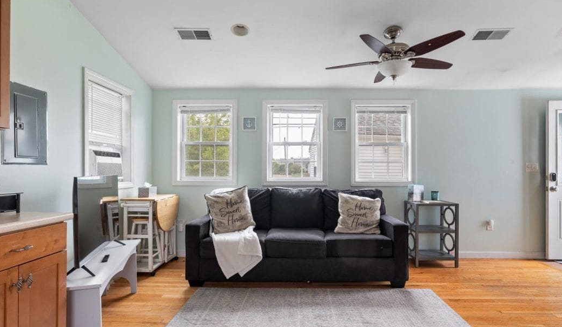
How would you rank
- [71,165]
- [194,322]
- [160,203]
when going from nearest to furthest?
[194,322] → [71,165] → [160,203]

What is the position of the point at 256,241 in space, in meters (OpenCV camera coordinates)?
(-0.22, 0.72, 2.76)

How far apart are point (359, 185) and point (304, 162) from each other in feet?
2.50

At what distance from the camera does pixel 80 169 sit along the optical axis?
8.60ft

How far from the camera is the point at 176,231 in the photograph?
12.5 feet

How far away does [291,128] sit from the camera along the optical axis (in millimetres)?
3907

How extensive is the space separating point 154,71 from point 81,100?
104 centimetres

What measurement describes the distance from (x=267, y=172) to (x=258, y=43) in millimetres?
1559

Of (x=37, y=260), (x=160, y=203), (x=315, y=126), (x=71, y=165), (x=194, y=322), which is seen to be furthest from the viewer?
(x=315, y=126)

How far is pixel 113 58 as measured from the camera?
3.07 m

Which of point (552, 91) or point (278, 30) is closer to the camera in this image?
point (278, 30)

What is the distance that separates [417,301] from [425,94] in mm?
2506

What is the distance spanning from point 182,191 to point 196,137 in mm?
715

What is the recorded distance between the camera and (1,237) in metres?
1.27

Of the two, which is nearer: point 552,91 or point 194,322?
point 194,322

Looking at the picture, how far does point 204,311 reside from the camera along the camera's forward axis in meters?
2.28

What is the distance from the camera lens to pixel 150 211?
120 inches

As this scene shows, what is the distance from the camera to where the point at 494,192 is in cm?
366

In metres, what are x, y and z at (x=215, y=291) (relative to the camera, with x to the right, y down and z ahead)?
(-0.58, 1.14, 2.67)

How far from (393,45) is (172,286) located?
283 centimetres

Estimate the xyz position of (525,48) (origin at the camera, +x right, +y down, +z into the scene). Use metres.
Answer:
(2.38, -1.11, 2.88)

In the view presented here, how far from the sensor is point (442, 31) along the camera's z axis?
8.61ft
